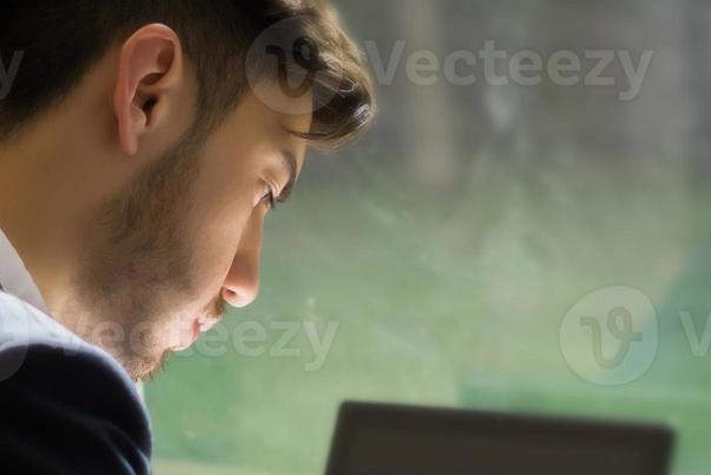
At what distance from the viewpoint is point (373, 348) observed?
1915 millimetres

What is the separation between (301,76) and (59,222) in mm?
207

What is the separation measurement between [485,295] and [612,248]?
0.15 m

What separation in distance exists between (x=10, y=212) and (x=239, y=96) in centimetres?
17

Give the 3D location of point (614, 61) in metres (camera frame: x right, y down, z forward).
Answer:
(0.27, -0.18, 1.78)

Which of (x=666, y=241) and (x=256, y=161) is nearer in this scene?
(x=256, y=161)

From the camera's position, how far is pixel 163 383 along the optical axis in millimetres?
2021

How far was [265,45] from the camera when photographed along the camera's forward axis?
1135 mm

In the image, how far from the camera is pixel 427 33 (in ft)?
6.14

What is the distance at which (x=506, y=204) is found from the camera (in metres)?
1.84

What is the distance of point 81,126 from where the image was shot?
3.47 ft

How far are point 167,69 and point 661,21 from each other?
2.72 feet

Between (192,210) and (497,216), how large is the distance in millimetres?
789

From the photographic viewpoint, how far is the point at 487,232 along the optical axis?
185cm

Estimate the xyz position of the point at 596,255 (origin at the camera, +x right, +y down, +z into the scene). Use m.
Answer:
(0.26, 0.02, 1.80)

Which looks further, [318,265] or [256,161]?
[318,265]

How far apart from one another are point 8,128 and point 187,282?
0.16 meters

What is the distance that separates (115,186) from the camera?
106 cm

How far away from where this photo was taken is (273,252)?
77.3 inches

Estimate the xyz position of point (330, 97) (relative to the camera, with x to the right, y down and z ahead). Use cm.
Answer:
(-2, -10, 119)

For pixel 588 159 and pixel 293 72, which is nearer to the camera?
pixel 293 72
